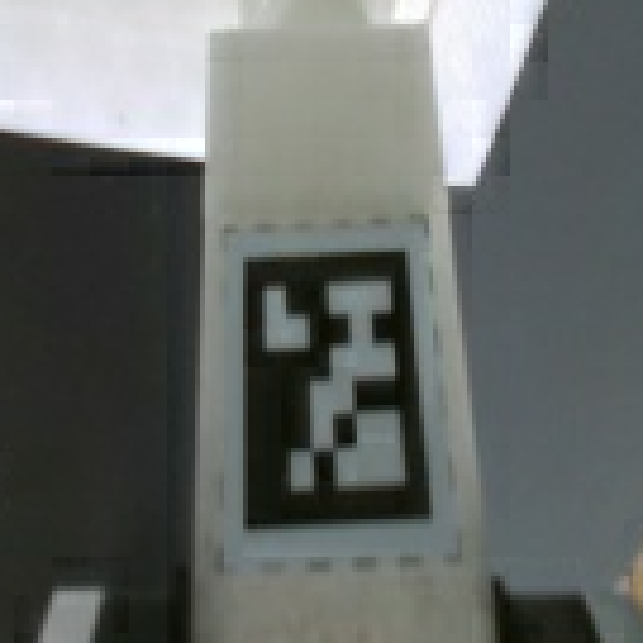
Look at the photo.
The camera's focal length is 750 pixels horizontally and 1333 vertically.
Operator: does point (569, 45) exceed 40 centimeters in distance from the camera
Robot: no
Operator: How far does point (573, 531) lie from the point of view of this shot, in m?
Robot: 0.32 meters
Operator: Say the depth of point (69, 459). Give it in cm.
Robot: 26 centimeters
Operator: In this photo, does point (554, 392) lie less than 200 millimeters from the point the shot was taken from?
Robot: no
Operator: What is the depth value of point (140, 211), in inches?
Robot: 8 inches
